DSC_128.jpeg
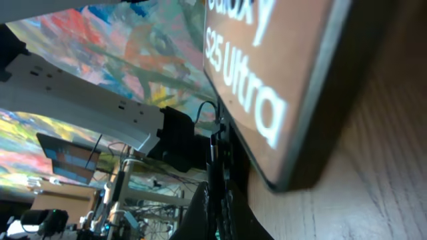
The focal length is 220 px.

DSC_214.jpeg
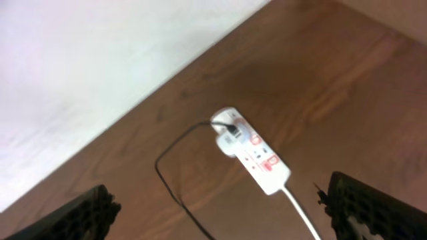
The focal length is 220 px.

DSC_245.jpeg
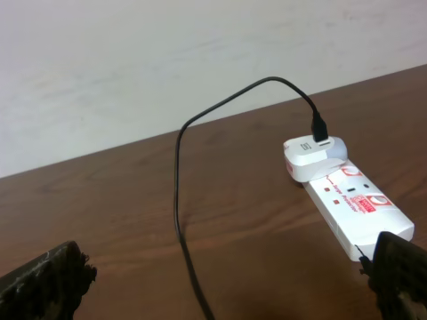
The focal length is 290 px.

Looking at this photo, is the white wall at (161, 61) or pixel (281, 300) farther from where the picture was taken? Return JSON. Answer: {"result": "white wall at (161, 61)"}
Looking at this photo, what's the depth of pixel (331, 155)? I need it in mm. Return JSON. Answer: {"result_mm": 331}
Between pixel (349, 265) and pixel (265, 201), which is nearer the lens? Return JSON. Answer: {"result": "pixel (349, 265)"}
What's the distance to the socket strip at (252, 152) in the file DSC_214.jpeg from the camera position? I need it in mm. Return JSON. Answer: {"result_mm": 451}
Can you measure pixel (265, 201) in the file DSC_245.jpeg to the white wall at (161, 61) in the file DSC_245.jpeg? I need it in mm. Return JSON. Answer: {"result_mm": 348}
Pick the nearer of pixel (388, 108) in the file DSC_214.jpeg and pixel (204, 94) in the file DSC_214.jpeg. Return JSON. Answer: {"result": "pixel (388, 108) in the file DSC_214.jpeg"}
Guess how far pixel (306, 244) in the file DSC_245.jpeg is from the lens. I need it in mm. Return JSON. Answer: {"result_mm": 294}
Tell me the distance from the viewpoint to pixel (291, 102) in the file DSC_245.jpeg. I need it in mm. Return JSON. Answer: {"result_mm": 602}
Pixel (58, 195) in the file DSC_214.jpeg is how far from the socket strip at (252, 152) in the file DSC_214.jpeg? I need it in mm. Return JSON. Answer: {"result_mm": 568}
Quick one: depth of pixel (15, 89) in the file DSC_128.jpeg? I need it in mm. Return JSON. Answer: {"result_mm": 238}
